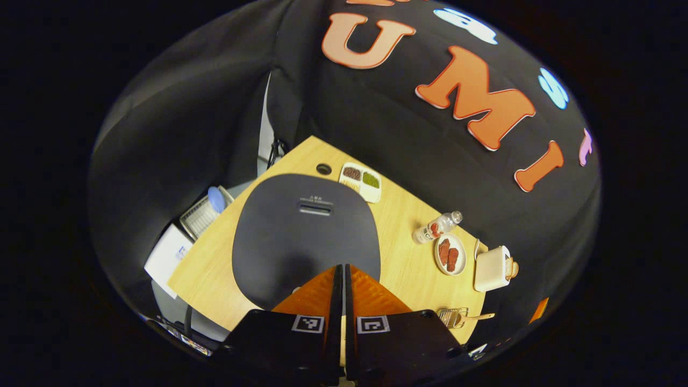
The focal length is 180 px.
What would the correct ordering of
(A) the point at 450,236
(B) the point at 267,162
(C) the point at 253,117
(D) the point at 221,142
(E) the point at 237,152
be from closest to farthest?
(A) the point at 450,236, (D) the point at 221,142, (C) the point at 253,117, (E) the point at 237,152, (B) the point at 267,162

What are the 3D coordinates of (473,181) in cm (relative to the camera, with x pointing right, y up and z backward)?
(49.2, 5.9, -51.6)

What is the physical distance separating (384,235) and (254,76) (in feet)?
2.950

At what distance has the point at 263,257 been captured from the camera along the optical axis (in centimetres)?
21.5

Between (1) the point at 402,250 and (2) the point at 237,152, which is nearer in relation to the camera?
(1) the point at 402,250

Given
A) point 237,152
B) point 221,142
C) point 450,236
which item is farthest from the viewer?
point 237,152

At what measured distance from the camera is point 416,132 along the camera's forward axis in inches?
20.23

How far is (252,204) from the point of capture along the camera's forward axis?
253 mm

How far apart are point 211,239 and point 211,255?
1.86 inches

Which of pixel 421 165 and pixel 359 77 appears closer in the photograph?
pixel 359 77

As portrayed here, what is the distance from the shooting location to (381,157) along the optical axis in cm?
66.0

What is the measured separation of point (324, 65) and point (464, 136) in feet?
1.917

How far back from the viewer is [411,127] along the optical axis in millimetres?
510

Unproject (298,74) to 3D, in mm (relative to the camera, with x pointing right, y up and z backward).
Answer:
(-208, 625, -580)

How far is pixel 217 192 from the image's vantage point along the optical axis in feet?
3.051

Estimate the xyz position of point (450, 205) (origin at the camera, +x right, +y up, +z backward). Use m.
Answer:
(0.463, -0.049, -0.644)

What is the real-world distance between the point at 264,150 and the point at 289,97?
1.741ft

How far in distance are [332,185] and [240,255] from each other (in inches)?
8.03

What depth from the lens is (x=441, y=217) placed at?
0.444 meters

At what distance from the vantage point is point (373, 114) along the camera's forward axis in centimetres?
54.4

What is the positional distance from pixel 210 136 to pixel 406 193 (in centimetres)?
91.5

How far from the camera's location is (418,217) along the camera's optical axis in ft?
2.030
